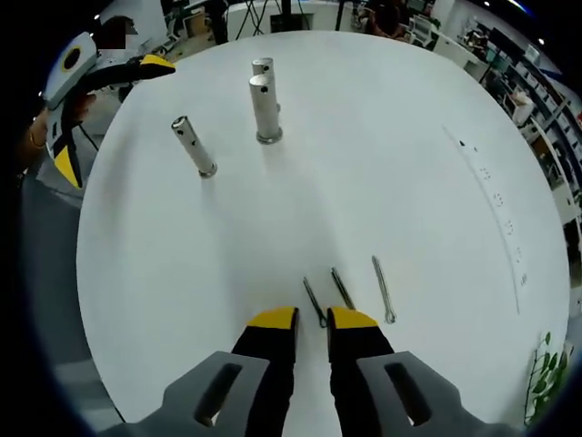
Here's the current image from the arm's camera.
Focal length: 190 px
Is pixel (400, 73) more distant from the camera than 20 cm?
Yes
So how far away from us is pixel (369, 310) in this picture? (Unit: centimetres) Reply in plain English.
Along the camera's viewing axis, pixel (369, 310) is 12.3 cm out.
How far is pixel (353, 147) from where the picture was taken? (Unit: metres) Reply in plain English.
From the viewpoint of this photo, pixel (353, 147) is 0.171 m away.
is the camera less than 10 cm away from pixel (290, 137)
No
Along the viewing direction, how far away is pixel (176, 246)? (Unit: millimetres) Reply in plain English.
Relative to the camera, pixel (176, 246) sits at a depth of 135 mm.
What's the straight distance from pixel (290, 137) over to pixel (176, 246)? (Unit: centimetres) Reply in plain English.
The actual distance between pixel (290, 137) and pixel (176, 246) is close to 14.2 cm.
